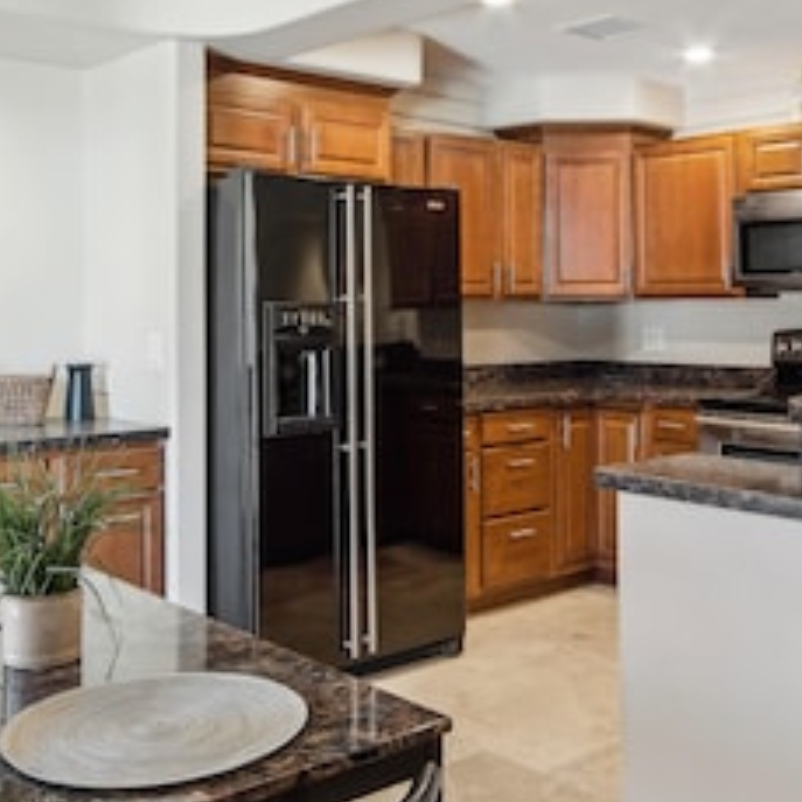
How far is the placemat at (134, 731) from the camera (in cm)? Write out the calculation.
Edge pixels: (0, 752), (309, 713)
Actual span ≈ 39.7 cm
Span in pixels = sqrt((309 - 0)^2 + (752 - 713)^2) = 311 px
Focal length ≈ 1100 px
Depth = focal length * actual span / span in pixels = 1100 * 39.7 / 311 = 140.4 cm
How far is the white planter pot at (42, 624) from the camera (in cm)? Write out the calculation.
Edge pixels: (0, 629), (84, 629)
Actual span ≈ 12.7 cm
Span in pixels = 84 - 0 = 84 px
Depth = focal length * actual span / span in pixels = 1100 * 12.7 / 84 = 166.3 cm
